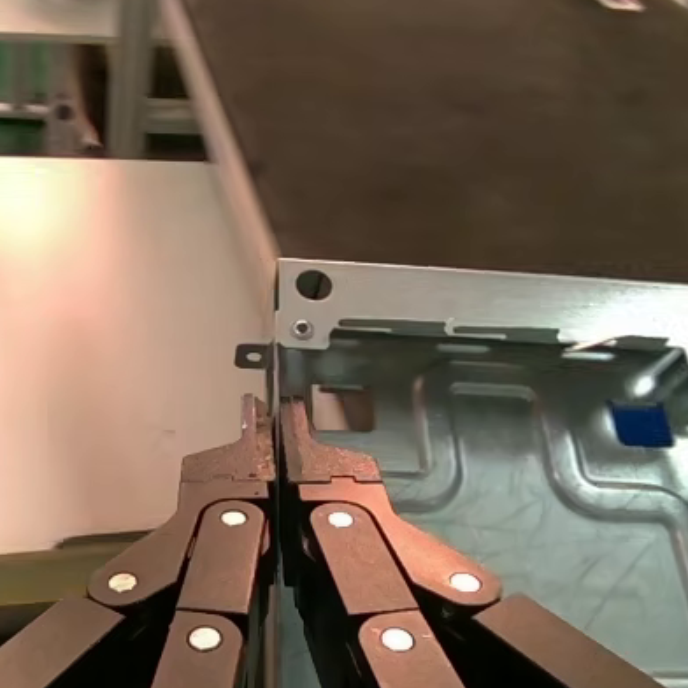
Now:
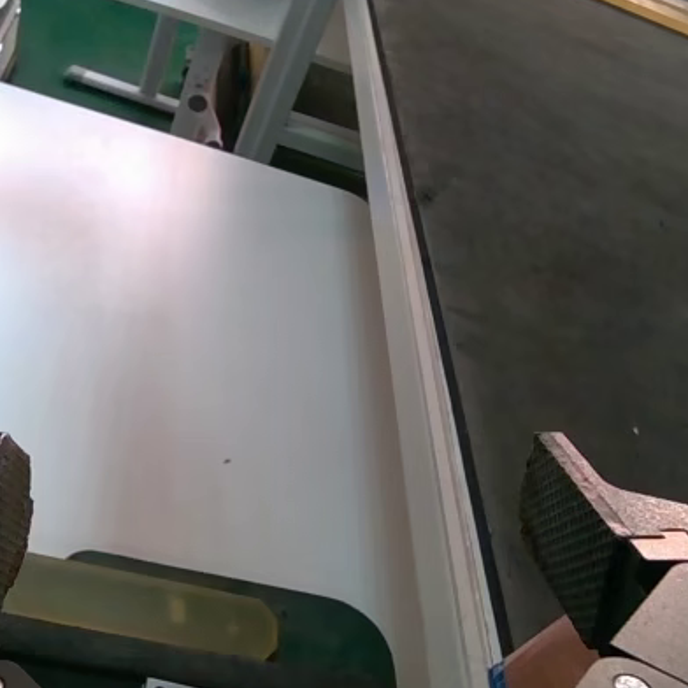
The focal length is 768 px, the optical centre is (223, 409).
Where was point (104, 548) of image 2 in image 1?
[81, 532]
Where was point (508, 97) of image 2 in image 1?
[317, 50]
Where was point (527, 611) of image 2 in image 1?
hidden
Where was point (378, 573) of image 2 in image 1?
hidden
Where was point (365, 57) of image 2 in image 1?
[186, 50]
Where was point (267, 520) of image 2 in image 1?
hidden
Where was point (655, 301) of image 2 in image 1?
[471, 198]
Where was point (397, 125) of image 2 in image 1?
[222, 109]
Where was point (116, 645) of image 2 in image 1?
hidden
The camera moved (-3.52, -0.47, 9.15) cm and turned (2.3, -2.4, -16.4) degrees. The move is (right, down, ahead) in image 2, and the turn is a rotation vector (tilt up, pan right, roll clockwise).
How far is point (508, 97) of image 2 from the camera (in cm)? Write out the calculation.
Same point in image 1: (317, 50)
Lens distortion: small
Without the rotation = (317, 50) rotated by (-2.3, 2.4, 16.4) degrees = (440, 129)
Parallax in x = 440 - 508 = -68 px
Pixels from centre = 440 - 223 = 217 px
Depth = (focal length × move right - pixels from centre × move ahead) / parallax = (768 × (-3.52) - 217 × 9.15) / (-68) = (-2703.36 - 1985.55) / (-68) = -4688.91 / (-68) = 69.0 cm
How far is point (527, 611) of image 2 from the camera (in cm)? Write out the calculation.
Same point in image 1: hidden, so can't triangulate
Estimated depth ≈ 31.5 cm
